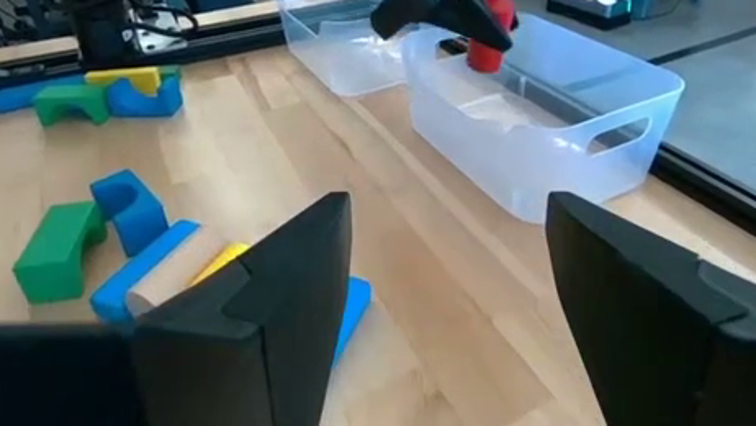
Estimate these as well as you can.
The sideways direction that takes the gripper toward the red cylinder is right.
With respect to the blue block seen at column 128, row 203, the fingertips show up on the right side of the frame.
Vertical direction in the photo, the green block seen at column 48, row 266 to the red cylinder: up.
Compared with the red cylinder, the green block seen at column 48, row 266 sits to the left in the photo.
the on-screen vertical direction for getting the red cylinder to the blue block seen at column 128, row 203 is down
